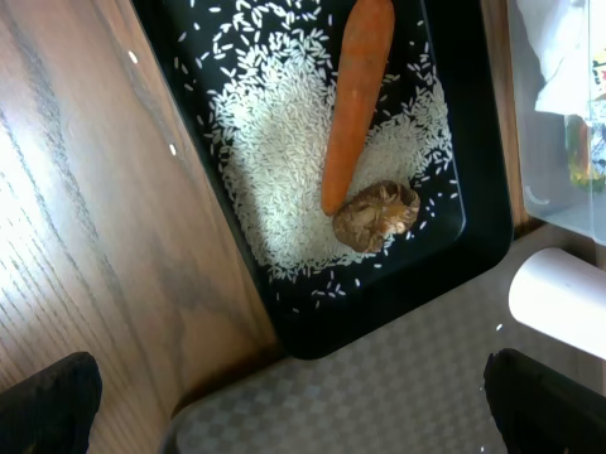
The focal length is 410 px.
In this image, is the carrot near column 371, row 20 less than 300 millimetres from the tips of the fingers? yes
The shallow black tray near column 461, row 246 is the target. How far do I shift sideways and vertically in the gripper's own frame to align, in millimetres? The gripper should go 134 millimetres to the right and 86 millimetres down.
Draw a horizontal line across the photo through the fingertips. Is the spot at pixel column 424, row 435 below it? Yes.
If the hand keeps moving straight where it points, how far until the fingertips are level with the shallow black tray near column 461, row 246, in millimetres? About 219 millimetres, forward only.
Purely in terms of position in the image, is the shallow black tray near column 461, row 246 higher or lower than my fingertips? The shallow black tray near column 461, row 246 is higher in the image.
